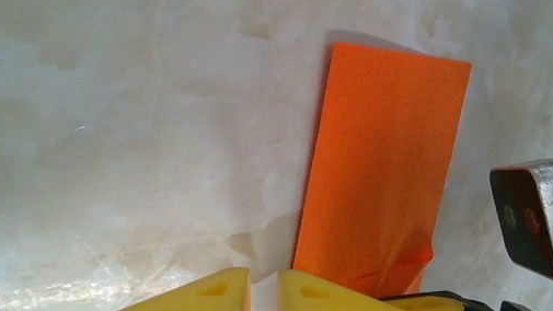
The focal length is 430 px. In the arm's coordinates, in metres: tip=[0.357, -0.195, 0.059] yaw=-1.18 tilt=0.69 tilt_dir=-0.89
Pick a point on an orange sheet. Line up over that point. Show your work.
Orange sheet: at (393, 104)
Where the gripper would land: (171, 216)
Offset right in the image ≈ 0.098 m
Offset up in the image ≈ 0.022 m
Image right, in the arm's axes = (cos(yaw), sin(yaw)) = (cos(-1.18), sin(-1.18)) = (0.381, -0.925)
Image up, in the arm's axes = (-sin(yaw), cos(yaw)) = (0.925, 0.381)
Move = offset right × image right + offset up × image up = 0.098 × (0.381, -0.925) + 0.022 × (0.925, 0.381) = (0.058, -0.082) m
Target = tip + move = (0.357, -0.195) + (0.058, -0.082) = (0.415, -0.277) m
Length of the move = √(0.058² + (-0.082)²) = 0.100 m
Lined up before moving (within 0.02 m)? 0.100 ≥ 0.02, so no
